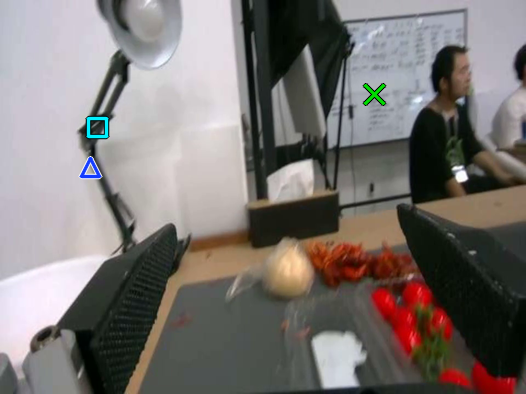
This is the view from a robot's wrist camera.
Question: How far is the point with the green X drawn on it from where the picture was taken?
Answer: Approximately 254.5 centimetres.

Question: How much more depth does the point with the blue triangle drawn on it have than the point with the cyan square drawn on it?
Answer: Approximately 13.0 centimetres.

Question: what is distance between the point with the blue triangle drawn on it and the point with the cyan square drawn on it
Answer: Approximately 17.2 centimetres.

